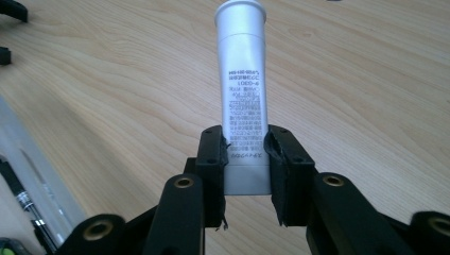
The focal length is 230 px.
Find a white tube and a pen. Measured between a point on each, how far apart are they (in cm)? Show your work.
White tube: pixel (239, 14), depth ≈ 10.4 cm
Pen: pixel (42, 234), depth ≈ 19.2 cm
Offset in the image plane ≈ 21.2 cm
Depth offset = 19.2 - 10.4 = 8.8 cm
Total distance = sqrt(offset in the image plane^2 + depth offset^2) = sqrt(21.2^2 + 8.8^2) = 23.0 cm
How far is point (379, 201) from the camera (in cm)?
18.8
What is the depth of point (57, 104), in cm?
25.5
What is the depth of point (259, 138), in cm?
9.4
